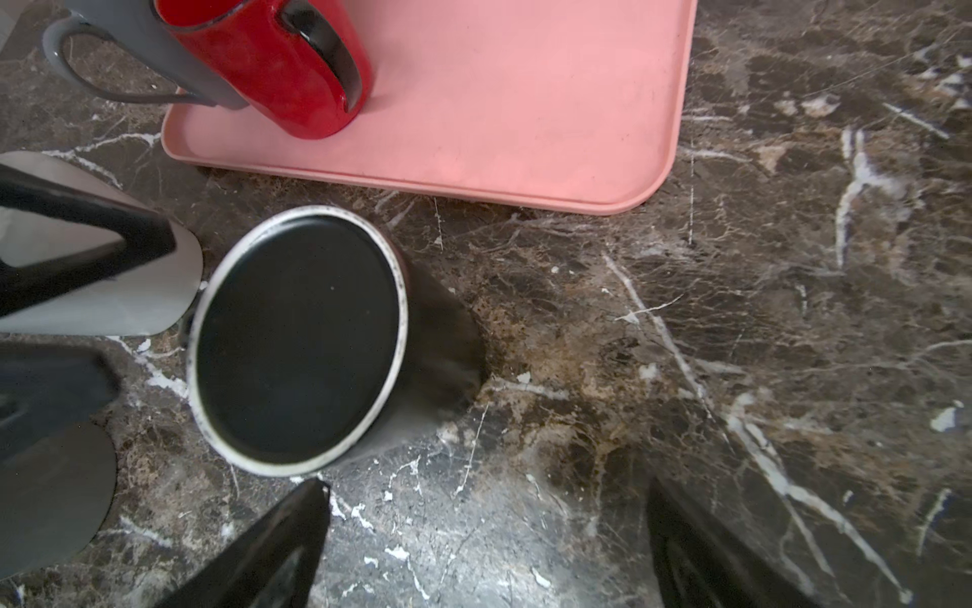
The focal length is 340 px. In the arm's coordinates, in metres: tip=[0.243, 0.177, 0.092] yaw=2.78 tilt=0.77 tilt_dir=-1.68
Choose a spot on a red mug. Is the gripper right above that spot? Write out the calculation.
Red mug: pixel (273, 63)
Spot straight below the gripper: (524, 456)
Offset right in the picture ≈ -0.125 m
Offset up in the picture ≈ 0.192 m
Picture right, in the arm's axes = (cos(yaw), sin(yaw)) = (cos(2.78), sin(2.78)) = (-0.935, 0.354)
Picture up, in the arm's axes = (-sin(yaw), cos(yaw)) = (-0.354, -0.935)
Move = offset right × picture right + offset up × picture up = -0.125 × (-0.935, 0.354) + 0.192 × (-0.354, -0.935) = (0.049, -0.224) m
Goal = tip + move = (0.243, 0.177) + (0.049, -0.224) = (0.292, -0.047) m
Distance to move = √(0.049² + (-0.224)²) = 0.229 m
Lined up (within 0.02 m)? 0.229 ≥ 0.02, so no
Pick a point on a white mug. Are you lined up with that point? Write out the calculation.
White mug: pixel (105, 294)
Spot straight below the gripper: (524, 456)
Offset right in the picture ≈ -0.233 m
Offset up in the picture ≈ 0.079 m
Picture right, in the arm's axes = (cos(yaw), sin(yaw)) = (cos(2.78), sin(2.78)) = (-0.935, 0.354)
Picture up, in the arm's axes = (-sin(yaw), cos(yaw)) = (-0.354, -0.935)
Move = offset right × picture right + offset up × picture up = -0.233 × (-0.935, 0.354) + 0.079 × (-0.354, -0.935) = (0.190, -0.156) m
Goal = tip + move = (0.243, 0.177) + (0.190, -0.156) = (0.433, 0.021) m
Distance to move = √(0.190² + (-0.156)²) = 0.246 m
Lined up (within 0.02 m)? 0.246 ≥ 0.02, so no
